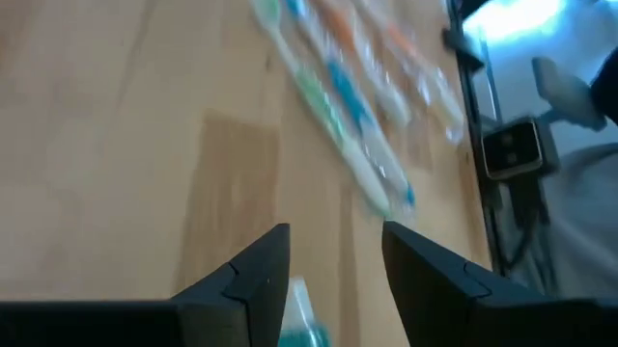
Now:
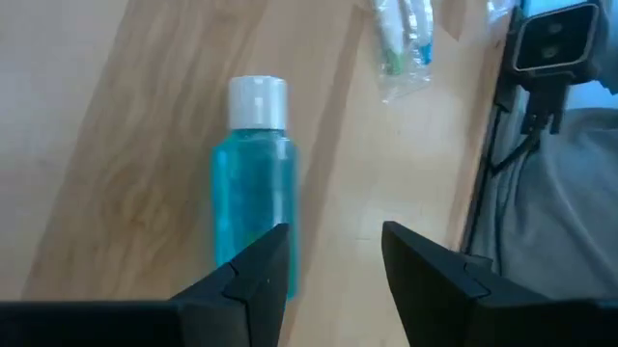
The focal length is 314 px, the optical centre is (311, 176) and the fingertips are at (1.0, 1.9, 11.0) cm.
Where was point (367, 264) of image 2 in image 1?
out of view
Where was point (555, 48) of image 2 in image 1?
[514, 154]
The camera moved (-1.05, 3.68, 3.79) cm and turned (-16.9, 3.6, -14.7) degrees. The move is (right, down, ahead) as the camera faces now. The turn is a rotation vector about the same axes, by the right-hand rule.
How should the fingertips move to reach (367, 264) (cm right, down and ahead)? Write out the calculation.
In image 1: out of view, so can't triangulate
Depth by eye ≈ 17.8 cm
Right of the camera = (x − centre x) × depth ÷ focal length = (367 − 311) × 17.8 ÷ 314 = 3.2 cm
Down from the camera = (y − centre y) × depth ÷ focal length = (264 − 176) × 17.8 ÷ 314 = 5.0 cm
From the fingertips = (right, down, depth) − fingertips = (3.2, 5.0, 17.8) − (1.0, 1.9, 11.0) = (2.2, 3.1, 6.8) cm
Between the fingers? no
